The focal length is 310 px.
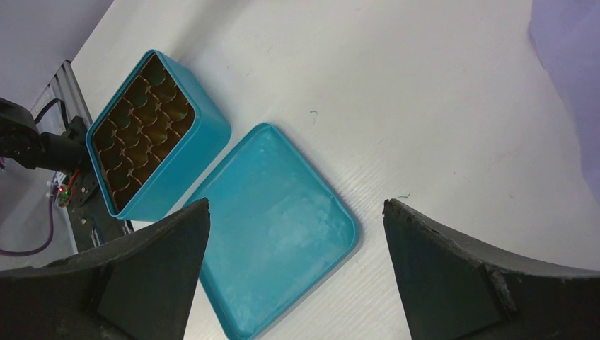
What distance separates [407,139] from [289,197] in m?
0.134

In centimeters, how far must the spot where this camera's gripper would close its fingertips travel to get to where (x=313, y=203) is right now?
17.0

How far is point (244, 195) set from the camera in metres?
0.363

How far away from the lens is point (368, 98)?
317 mm

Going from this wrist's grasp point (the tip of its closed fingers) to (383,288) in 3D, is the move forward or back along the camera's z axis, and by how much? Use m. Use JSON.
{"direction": "forward", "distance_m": 0.118}

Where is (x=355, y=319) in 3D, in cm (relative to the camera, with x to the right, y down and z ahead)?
(5.1, 13.2, 27.3)

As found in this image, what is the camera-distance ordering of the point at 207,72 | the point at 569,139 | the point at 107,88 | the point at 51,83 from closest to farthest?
the point at 569,139 → the point at 207,72 → the point at 107,88 → the point at 51,83

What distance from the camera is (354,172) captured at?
30.6 cm

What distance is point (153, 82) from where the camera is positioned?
44.2 centimetres

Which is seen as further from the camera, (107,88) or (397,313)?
(107,88)

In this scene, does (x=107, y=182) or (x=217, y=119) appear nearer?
(x=217, y=119)

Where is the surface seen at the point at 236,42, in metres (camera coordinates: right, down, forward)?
(-0.089, -0.184, 0.437)

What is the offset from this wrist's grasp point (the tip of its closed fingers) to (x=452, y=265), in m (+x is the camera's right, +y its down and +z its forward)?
(0.044, 0.009, -0.066)

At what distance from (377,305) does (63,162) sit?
0.554m

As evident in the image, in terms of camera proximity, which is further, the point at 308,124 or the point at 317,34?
the point at 317,34

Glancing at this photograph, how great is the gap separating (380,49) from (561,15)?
0.160 metres

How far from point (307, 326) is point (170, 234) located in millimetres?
234

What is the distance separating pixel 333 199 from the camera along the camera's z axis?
30.7cm

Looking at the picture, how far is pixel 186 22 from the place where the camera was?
51.1 cm

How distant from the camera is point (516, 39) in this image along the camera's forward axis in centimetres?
26.2

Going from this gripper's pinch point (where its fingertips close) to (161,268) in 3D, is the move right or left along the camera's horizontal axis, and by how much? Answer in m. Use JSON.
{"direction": "left", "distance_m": 0.042}

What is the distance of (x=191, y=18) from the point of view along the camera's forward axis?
0.506 m

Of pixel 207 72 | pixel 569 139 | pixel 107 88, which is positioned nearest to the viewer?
pixel 569 139

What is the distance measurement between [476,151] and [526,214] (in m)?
0.061

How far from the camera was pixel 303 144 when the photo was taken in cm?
34.2

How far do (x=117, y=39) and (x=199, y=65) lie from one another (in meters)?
0.284

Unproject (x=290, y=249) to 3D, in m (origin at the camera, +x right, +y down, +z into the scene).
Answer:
(-0.008, 0.082, 0.318)
